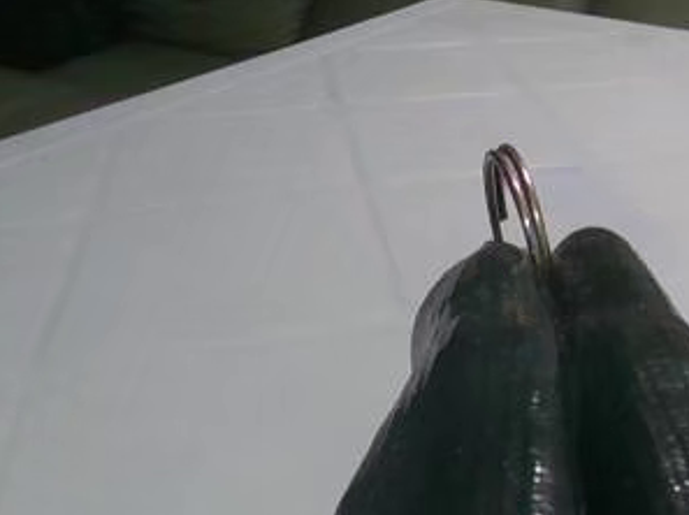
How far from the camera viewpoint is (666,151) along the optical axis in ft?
1.481

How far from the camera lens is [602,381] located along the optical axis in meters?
0.069

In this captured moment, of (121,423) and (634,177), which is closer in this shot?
(121,423)

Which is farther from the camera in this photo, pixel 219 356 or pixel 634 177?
pixel 634 177

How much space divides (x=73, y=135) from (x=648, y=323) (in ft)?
1.412

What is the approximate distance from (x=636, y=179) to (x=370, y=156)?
4.91 inches

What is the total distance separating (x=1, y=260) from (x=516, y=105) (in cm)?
28.3

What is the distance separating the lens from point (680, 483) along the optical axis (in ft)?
0.197

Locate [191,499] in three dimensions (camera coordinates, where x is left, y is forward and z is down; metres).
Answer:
(0.036, 0.237, 0.059)

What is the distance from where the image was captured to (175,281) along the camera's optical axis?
33.8 cm

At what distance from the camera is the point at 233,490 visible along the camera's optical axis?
0.784 ft

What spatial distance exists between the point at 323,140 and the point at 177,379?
20.7cm

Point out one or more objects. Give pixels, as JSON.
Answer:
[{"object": "metal key ring", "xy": [516, 182]}]

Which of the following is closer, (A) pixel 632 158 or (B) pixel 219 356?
(B) pixel 219 356

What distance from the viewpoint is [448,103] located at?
1.700 feet

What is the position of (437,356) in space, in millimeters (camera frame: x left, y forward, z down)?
(-8, 74, 8)

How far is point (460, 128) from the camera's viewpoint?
0.478m

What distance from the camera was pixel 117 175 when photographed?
0.425 meters
